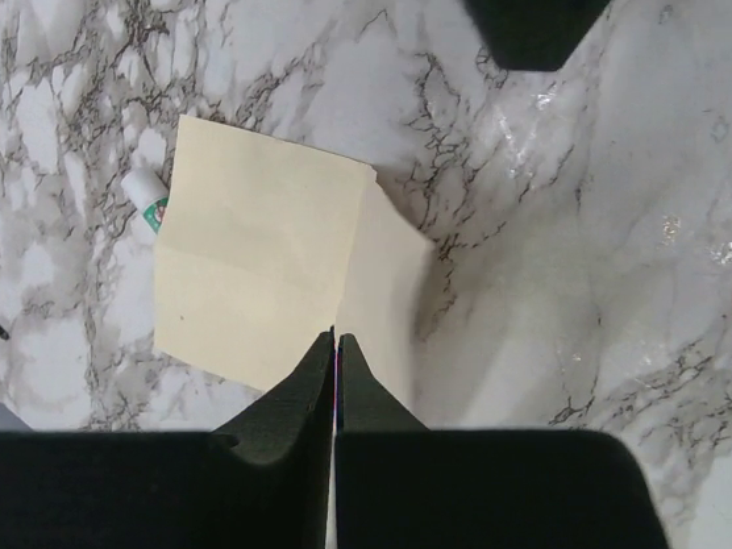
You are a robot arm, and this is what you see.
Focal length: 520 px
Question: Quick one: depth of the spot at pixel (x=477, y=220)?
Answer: 224 mm

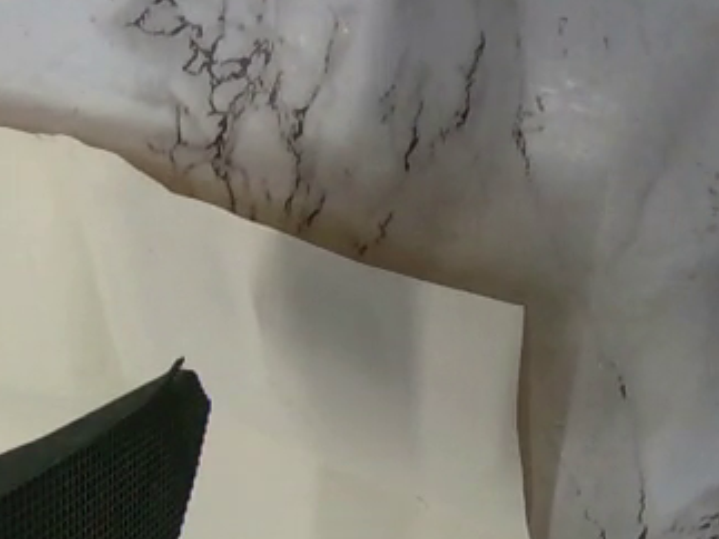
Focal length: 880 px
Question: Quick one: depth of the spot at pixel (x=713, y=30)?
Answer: 127 mm

